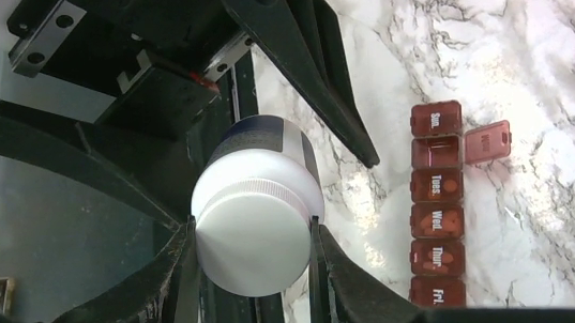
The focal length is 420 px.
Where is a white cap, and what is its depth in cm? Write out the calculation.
Pixel: (253, 226)
Endpoints: (251, 179), (256, 296)
Size in the image = √((256 − 251)² + (296 − 179)²) = 117 px
Physical size ≈ 4.1 cm
Distance = focal length × physical size ÷ size in the image = 420 × 4.1 ÷ 117 = 14.7 cm
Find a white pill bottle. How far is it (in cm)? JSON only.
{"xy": [257, 196], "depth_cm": 13.1}
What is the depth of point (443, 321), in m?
0.036
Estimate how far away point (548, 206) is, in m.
0.312
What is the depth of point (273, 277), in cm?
14.3
